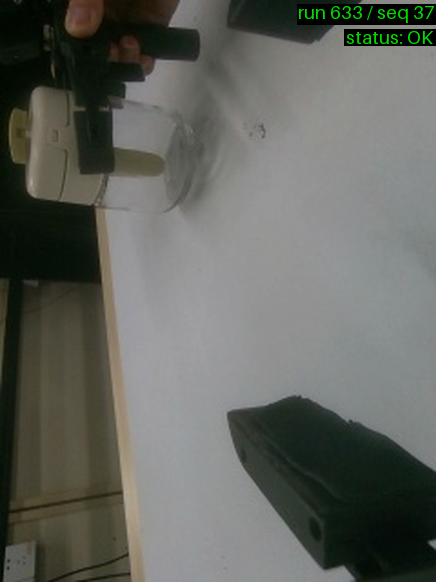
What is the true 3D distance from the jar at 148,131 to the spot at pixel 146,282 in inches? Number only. 6.7
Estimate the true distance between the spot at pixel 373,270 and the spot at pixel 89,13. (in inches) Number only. 8.6
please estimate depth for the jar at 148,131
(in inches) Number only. 11.0
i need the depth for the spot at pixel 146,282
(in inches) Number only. 16.2
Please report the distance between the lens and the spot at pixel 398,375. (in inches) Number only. 6.3
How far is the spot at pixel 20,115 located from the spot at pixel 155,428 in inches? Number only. 10.6
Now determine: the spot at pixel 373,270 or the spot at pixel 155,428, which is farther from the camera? spot at pixel 155,428
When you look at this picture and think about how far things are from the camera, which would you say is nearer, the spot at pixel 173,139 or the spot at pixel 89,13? spot at pixel 89,13
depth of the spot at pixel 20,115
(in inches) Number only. 10.1
